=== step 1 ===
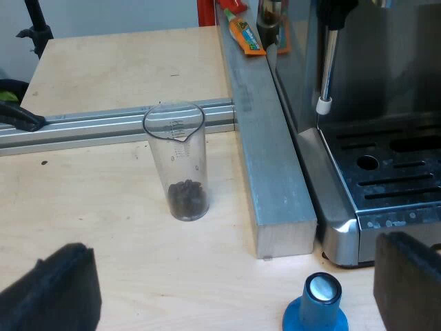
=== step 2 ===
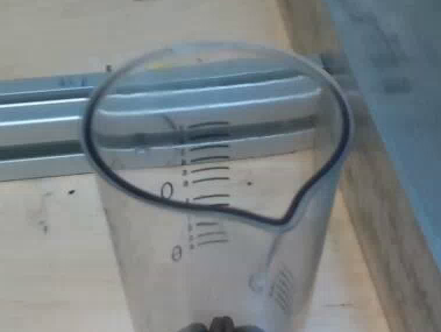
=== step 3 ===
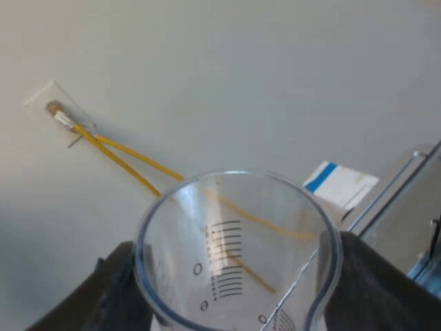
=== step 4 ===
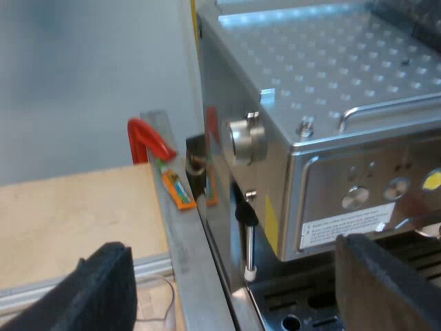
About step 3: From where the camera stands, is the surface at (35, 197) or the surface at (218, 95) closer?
The surface at (35, 197)

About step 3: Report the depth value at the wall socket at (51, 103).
84.2 centimetres

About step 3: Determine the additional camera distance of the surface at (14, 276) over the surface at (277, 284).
75.1 centimetres

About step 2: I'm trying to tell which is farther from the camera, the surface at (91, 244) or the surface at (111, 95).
The surface at (91, 244)

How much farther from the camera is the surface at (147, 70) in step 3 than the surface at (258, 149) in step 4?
62.6 centimetres

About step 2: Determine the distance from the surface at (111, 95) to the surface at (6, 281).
12.7 centimetres

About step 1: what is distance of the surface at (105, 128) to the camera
47.9 centimetres

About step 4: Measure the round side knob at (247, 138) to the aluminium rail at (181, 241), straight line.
26.8 centimetres

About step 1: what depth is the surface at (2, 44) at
125.6 centimetres

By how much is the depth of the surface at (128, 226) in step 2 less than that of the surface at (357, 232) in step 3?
11.8 centimetres

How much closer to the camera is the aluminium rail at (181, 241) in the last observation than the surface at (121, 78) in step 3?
36.3 centimetres

